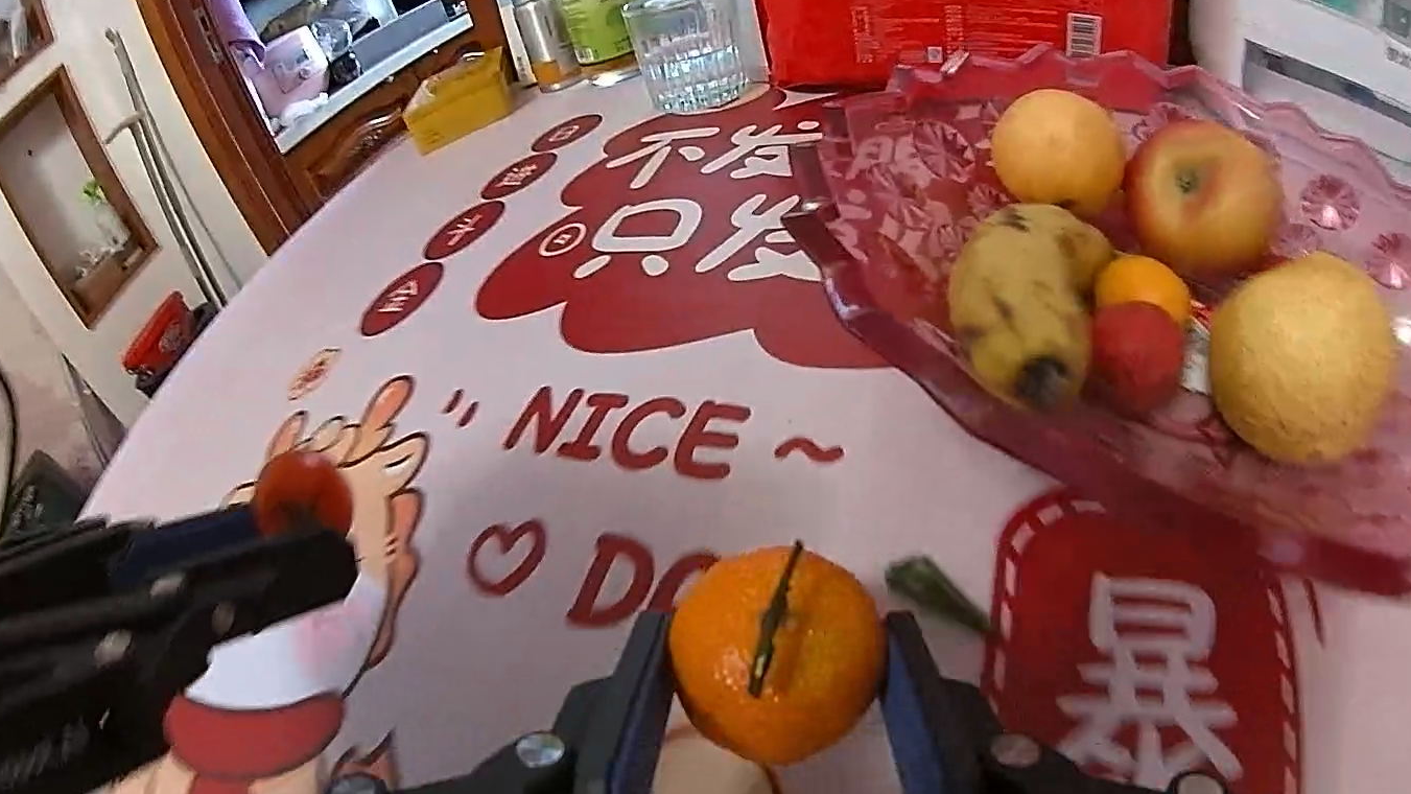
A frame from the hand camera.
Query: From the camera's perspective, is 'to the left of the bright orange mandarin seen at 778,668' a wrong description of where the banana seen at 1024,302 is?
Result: yes
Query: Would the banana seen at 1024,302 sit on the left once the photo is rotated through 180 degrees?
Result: yes
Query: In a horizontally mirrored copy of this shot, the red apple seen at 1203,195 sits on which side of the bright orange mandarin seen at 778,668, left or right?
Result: left
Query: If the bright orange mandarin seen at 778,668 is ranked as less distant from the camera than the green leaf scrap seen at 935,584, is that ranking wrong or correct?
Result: correct
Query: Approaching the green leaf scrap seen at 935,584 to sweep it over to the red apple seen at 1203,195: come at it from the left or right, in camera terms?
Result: left
